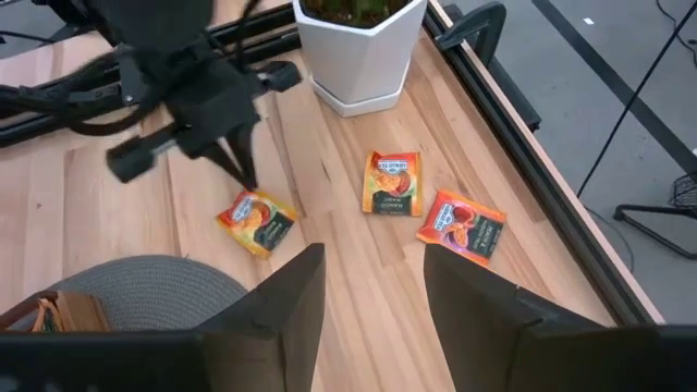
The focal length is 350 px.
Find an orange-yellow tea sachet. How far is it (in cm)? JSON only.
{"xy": [393, 185], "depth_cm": 39.9}
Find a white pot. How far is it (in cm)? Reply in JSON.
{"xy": [356, 58], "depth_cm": 35.3}
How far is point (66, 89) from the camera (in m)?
0.485
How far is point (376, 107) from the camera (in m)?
0.437
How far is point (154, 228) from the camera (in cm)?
41.1
